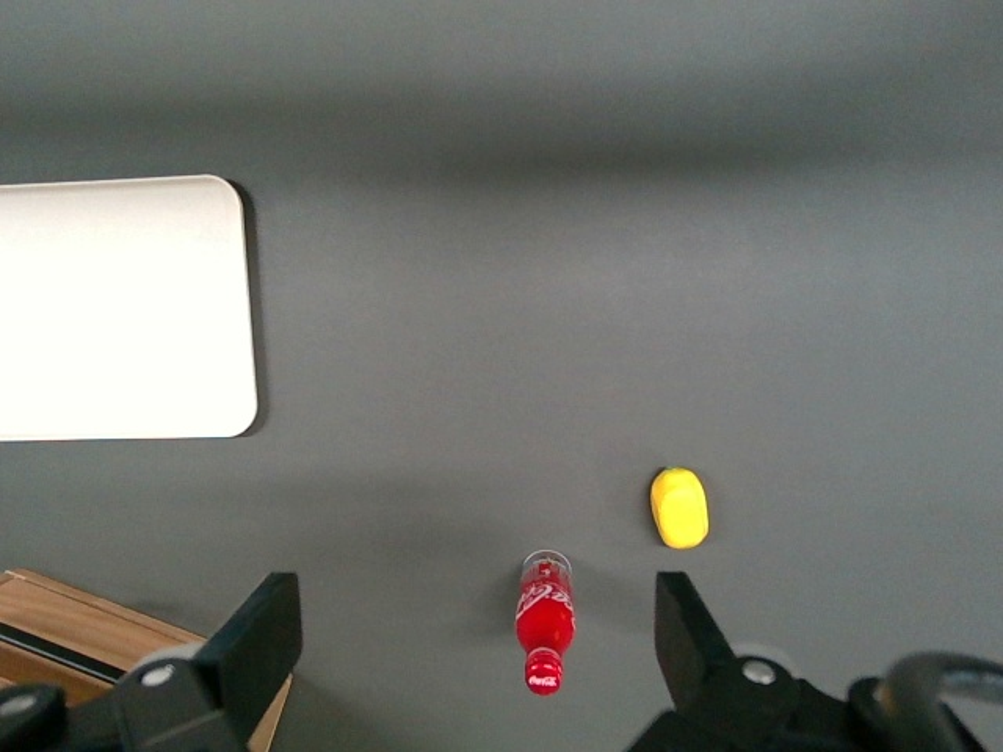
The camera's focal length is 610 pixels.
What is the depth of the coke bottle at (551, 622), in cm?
51.5
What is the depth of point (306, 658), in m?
0.660
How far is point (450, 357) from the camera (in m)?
0.614
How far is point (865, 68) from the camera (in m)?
0.564
